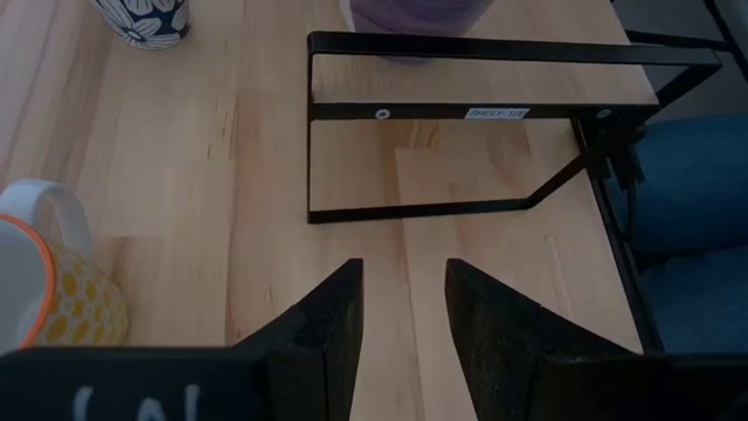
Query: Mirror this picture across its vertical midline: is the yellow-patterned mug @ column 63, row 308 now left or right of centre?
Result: right
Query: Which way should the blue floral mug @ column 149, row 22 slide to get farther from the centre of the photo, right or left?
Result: left
